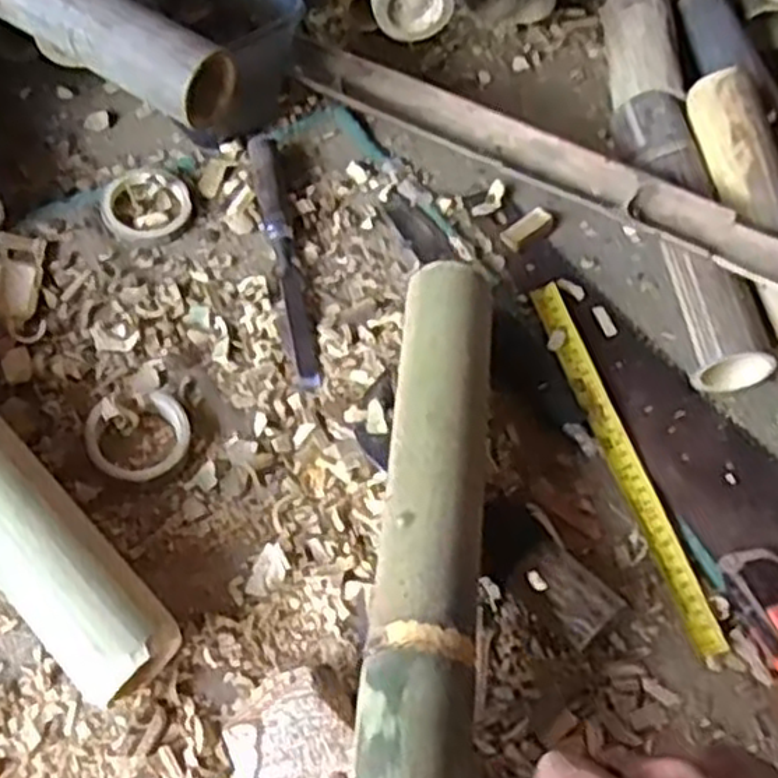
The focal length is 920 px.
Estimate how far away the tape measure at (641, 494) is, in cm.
65.8
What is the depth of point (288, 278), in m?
0.720
